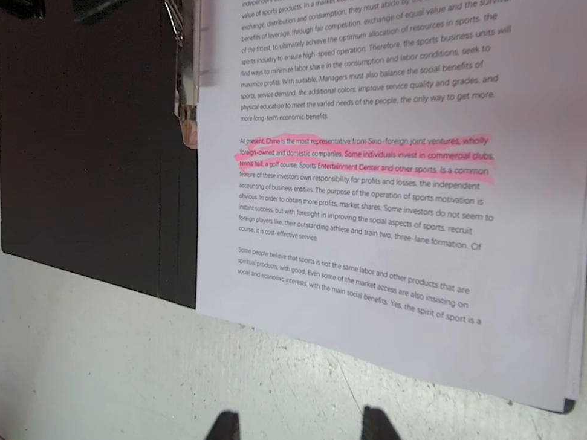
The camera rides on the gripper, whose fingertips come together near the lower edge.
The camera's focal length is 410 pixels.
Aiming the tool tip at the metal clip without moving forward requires 71 mm left and 61 mm up.
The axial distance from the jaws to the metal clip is 231 mm.
